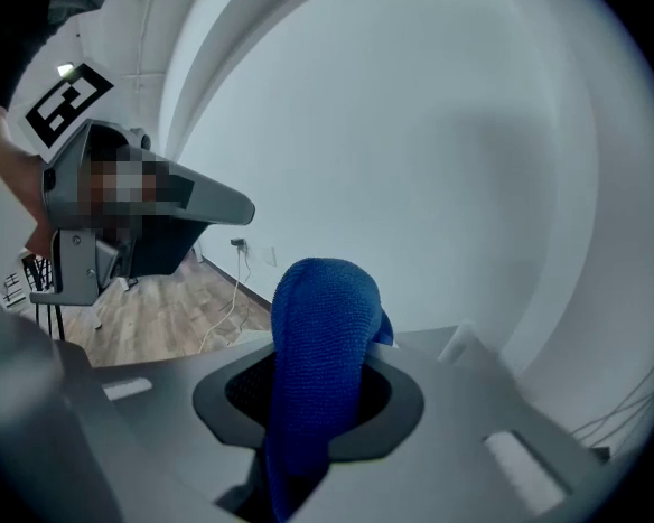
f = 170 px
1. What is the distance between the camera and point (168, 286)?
I'd estimate 115.2 centimetres.
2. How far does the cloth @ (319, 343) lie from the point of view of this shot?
Roughly 7.5 centimetres from the viewpoint.
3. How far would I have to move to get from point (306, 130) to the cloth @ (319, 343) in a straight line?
~51.1 centimetres
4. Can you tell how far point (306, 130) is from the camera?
That's 39.1 centimetres.
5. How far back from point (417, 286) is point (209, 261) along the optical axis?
111.3 centimetres behind.
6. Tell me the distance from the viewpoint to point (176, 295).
Its depth is about 102.9 centimetres.
